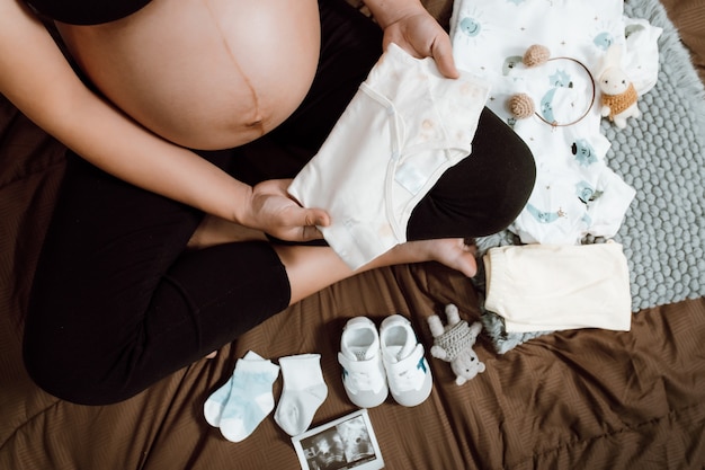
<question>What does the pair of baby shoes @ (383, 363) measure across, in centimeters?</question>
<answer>11.7 cm wide.</answer>
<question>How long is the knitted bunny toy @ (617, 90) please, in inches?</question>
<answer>Looks like 4.0 in.</answer>
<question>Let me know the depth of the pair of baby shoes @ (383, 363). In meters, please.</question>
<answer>It's about 1.056 m away.</answer>
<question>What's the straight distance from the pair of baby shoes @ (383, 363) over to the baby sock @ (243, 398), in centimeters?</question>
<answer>I'd say 18.1 cm.</answer>
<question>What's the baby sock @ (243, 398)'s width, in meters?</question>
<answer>Around 0.067 m across.</answer>
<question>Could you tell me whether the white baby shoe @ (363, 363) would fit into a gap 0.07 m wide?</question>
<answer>yep</answer>
